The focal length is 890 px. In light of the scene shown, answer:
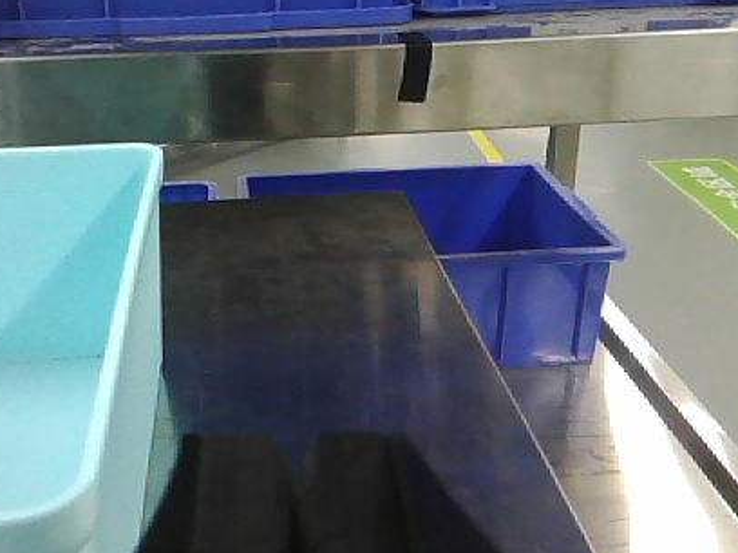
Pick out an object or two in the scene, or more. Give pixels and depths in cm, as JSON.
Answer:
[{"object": "pale turquoise tub", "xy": [102, 391], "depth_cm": 20.4}]

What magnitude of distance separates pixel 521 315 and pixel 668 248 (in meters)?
1.591

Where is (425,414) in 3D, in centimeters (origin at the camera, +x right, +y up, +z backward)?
(2.4, -5.9, -38.6)

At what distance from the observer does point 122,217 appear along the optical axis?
15.12 inches

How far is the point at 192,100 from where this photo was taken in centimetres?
55.5

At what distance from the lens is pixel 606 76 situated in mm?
594

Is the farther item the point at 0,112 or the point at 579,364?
the point at 579,364

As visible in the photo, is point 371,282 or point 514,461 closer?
point 514,461

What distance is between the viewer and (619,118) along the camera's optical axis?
0.610 meters

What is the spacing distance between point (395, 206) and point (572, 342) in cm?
73.9

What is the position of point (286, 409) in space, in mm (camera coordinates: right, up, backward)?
(-35, -57, -386)

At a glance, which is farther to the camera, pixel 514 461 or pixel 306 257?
pixel 306 257

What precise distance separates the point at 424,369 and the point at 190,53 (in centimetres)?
25.8

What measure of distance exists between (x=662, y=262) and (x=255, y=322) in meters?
2.302

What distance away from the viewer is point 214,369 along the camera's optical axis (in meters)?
0.413

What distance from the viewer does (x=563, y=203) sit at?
1337 mm

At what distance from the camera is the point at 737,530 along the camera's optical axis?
0.981 metres

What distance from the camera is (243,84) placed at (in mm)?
556
